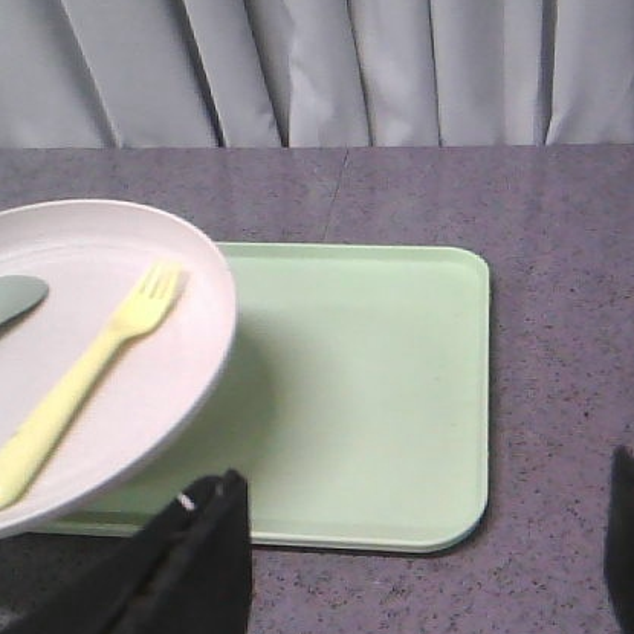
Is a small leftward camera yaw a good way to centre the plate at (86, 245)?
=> Yes
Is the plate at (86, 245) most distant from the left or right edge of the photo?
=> Right
